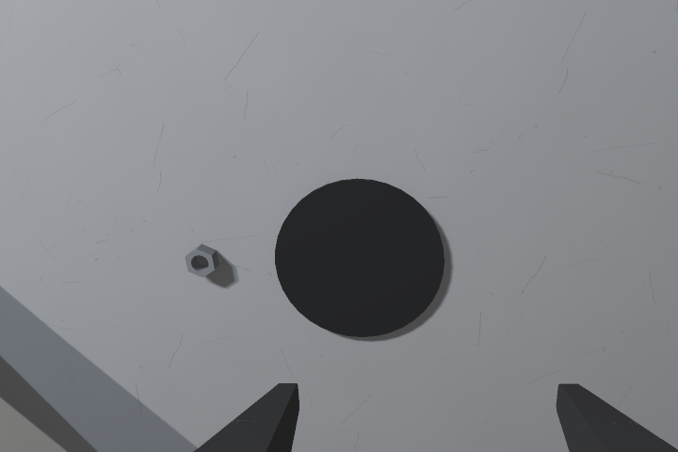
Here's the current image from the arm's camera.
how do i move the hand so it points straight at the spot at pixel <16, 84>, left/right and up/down left by 216 mm / up by 72 mm
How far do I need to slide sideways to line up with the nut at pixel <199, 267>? left by 127 mm
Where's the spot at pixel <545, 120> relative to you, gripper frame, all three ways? right by 71 mm / up by 54 mm / forward by 166 mm
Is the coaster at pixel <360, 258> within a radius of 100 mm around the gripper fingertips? no
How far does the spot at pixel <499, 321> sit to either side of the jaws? right by 55 mm
